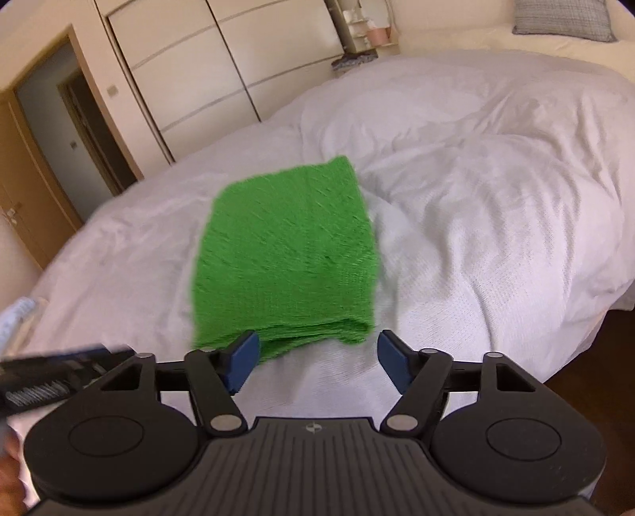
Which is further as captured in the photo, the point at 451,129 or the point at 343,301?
the point at 451,129

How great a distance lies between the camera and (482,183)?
1.009 feet

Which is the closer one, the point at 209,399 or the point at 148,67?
the point at 209,399

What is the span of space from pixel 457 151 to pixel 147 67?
94.87 inches

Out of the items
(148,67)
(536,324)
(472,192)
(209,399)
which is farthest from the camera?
(148,67)

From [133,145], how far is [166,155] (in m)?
0.302

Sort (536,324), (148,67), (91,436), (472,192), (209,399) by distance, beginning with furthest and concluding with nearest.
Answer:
1. (148,67)
2. (472,192)
3. (536,324)
4. (209,399)
5. (91,436)

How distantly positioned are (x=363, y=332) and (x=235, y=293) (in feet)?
0.474

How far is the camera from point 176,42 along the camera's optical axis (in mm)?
1575

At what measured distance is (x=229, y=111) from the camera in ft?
6.568

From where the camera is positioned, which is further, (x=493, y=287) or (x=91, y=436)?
(x=493, y=287)

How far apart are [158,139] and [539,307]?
8.207 ft

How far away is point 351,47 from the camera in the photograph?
1804 mm

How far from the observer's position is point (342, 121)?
642mm

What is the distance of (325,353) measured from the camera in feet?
0.809

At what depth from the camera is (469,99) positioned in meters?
0.546

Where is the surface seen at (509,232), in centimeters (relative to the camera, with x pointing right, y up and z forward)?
(18.8, 3.8, 24.7)

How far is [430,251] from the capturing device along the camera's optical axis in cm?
28.4

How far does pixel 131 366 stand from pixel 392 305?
213 millimetres

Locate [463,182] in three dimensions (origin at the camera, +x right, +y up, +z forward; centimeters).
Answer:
(18.1, 11.0, 32.7)

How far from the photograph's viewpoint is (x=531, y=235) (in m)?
0.235

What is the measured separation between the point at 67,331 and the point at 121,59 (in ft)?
7.476

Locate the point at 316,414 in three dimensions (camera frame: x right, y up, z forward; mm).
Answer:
(-1, -113, 215)
